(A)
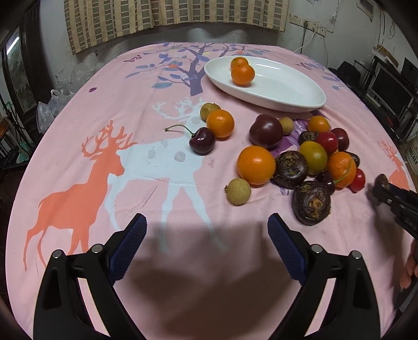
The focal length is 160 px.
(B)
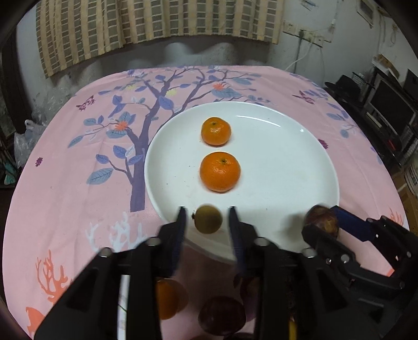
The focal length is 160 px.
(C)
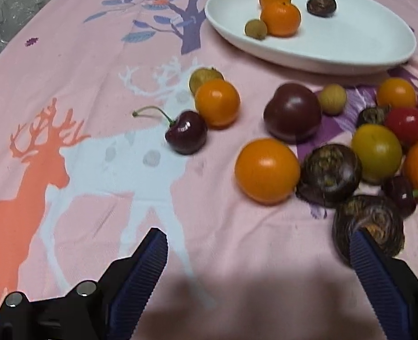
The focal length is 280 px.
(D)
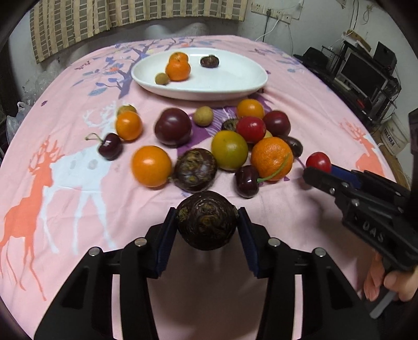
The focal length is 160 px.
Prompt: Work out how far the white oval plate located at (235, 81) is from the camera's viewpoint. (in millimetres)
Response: 273

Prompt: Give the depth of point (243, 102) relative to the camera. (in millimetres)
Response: 193

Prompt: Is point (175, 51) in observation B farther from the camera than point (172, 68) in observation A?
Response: yes

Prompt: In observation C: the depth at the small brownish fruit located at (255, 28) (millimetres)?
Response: 262

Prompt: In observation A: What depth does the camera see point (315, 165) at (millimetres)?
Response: 150

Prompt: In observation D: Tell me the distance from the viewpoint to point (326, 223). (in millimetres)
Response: 137

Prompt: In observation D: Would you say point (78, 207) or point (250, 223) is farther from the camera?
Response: point (78, 207)

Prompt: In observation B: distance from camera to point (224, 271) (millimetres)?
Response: 138

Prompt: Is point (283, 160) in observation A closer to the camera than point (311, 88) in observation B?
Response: yes

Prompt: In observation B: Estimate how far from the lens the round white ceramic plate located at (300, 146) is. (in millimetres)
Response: 229

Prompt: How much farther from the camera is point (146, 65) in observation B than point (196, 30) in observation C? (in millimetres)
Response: 418

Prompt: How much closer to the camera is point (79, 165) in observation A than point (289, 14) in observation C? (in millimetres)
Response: 87

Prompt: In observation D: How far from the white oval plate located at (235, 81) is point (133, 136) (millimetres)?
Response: 220

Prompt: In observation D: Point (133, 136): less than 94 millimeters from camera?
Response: no

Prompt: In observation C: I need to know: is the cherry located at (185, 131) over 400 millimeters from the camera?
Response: no

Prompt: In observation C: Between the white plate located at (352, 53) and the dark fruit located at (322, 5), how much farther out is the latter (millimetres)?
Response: 43

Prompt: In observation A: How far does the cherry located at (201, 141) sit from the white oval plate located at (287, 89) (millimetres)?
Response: 259

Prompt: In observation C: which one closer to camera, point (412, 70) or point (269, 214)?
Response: point (269, 214)

